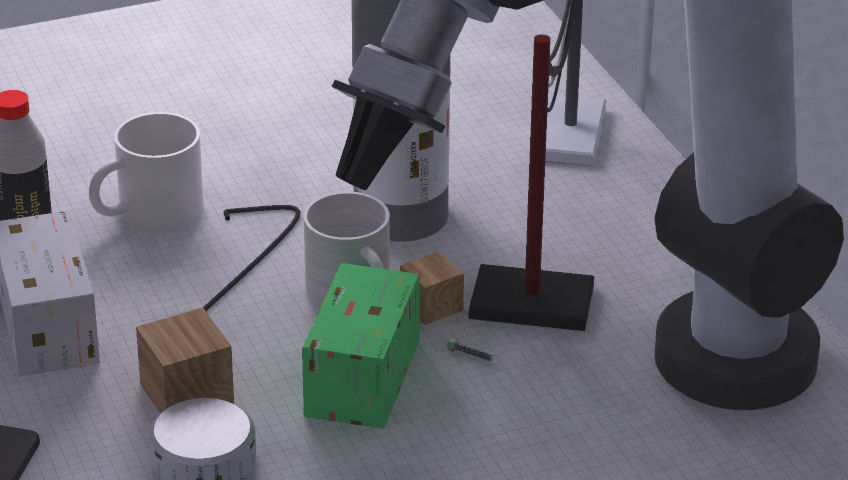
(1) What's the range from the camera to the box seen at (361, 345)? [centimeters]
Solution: 199 cm
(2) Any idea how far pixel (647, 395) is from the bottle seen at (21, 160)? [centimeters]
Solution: 59 cm
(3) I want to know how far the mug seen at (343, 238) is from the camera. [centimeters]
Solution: 211 cm
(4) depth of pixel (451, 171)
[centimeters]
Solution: 234 cm
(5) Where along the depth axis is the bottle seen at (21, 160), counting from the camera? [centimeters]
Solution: 216 cm
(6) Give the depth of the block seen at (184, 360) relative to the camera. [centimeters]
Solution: 200 cm
